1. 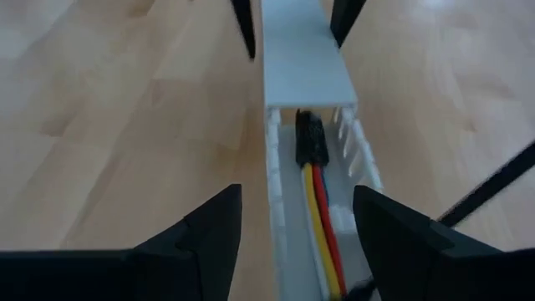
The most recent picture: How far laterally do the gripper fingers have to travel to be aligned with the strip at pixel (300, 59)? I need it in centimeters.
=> 0.9 cm right
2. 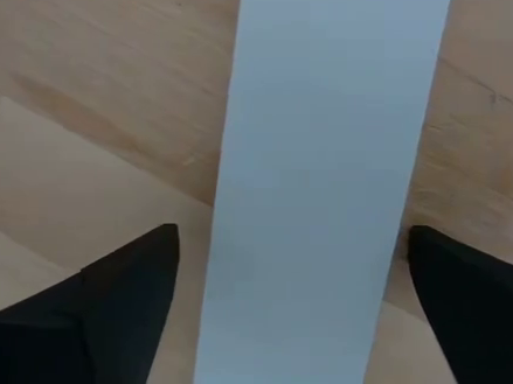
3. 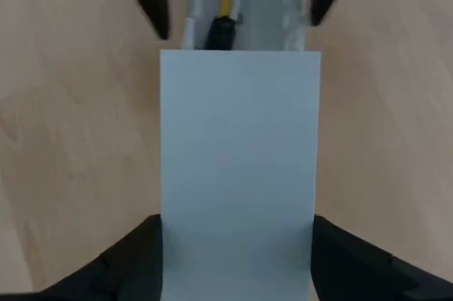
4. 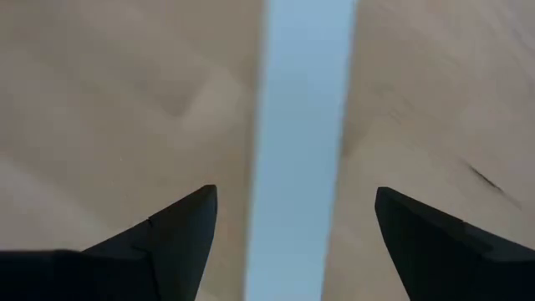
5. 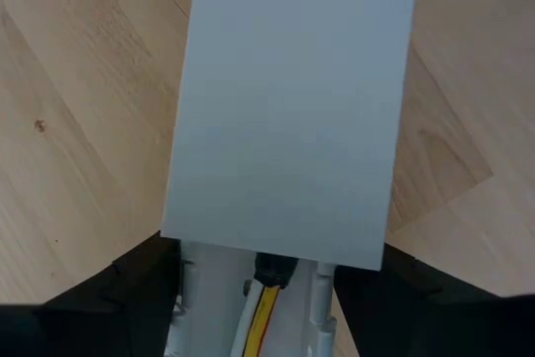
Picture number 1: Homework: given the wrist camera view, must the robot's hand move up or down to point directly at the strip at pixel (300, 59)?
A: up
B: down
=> A
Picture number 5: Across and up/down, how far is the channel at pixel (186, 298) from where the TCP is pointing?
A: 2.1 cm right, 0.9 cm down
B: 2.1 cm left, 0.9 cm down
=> B
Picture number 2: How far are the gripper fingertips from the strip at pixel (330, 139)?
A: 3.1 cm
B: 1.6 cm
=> A
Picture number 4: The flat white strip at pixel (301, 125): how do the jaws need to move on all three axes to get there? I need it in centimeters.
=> 1.1 cm right, 1.0 cm up, 7.2 cm forward
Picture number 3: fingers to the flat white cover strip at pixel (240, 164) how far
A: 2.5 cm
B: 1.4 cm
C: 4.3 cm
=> A
